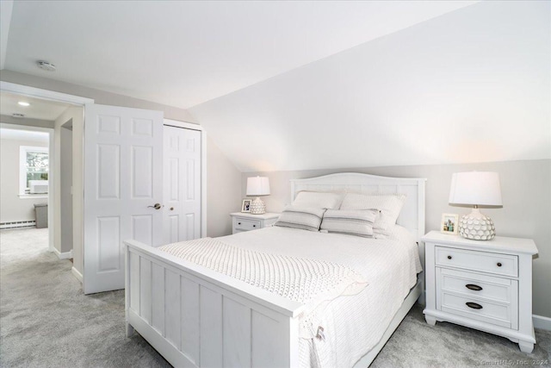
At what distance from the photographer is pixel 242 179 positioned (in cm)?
461

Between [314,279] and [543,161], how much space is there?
2.17 metres

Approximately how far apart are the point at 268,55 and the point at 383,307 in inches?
79.0

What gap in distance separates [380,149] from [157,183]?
8.37ft

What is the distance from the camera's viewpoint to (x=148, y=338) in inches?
72.1

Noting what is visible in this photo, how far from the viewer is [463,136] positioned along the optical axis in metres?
2.33

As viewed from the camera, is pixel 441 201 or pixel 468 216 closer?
pixel 468 216

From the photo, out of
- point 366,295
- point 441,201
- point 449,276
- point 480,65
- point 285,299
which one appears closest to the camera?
point 285,299

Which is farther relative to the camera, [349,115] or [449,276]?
[349,115]

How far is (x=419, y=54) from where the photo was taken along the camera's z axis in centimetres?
193

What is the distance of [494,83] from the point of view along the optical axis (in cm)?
189

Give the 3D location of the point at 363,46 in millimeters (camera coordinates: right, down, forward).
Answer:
(654, -1014, 2045)

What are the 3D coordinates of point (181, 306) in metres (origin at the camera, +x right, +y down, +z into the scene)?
(-0.53, 0.69, 1.55)

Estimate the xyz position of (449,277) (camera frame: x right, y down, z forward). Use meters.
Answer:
(1.37, 0.73, 2.17)

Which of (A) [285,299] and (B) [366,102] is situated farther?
(B) [366,102]

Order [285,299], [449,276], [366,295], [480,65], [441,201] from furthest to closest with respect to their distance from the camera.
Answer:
[441,201] > [449,276] > [480,65] > [366,295] > [285,299]

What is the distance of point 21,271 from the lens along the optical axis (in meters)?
3.58

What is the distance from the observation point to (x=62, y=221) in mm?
4203

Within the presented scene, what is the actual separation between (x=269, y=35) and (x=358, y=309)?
182 cm

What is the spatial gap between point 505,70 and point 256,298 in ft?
6.87

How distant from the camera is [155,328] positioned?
1772 mm

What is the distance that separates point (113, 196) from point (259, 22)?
2.37m

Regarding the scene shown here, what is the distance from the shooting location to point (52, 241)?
4.56 metres
